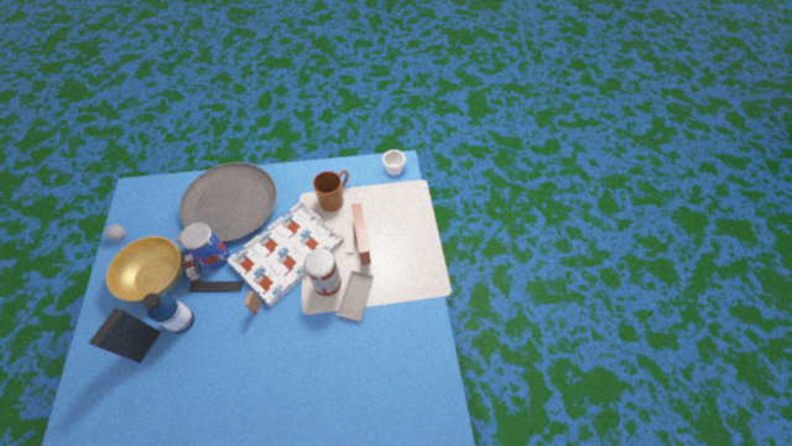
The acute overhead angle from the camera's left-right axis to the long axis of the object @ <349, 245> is 87 deg.
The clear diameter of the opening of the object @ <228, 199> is 24 centimetres.
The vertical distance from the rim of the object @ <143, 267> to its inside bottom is 5 centimetres.
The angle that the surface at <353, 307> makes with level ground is 1 deg.
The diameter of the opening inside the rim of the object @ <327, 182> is 7 centimetres.
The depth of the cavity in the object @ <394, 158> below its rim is 4 centimetres.
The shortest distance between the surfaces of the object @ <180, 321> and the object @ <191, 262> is 7 centimetres.
